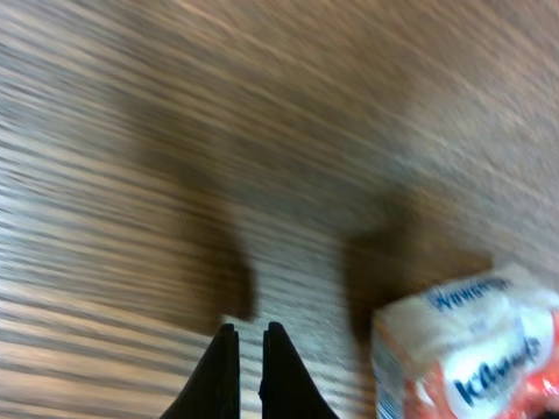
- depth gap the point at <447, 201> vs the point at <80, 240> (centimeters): 3.1
